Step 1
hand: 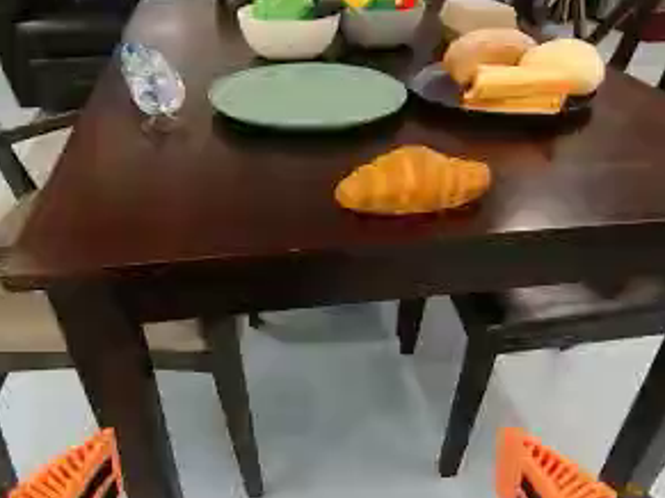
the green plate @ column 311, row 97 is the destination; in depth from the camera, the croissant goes farther
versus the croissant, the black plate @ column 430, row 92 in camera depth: farther
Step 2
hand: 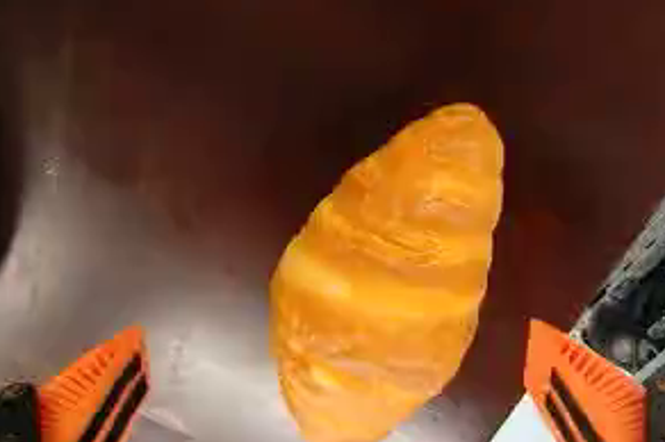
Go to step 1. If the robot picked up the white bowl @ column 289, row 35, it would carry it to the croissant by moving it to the right in the frame.
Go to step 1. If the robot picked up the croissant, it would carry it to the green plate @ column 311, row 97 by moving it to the left in the frame.
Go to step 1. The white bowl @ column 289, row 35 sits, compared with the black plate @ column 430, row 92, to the left in the photo.
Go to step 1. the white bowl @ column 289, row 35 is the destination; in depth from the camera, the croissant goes farther
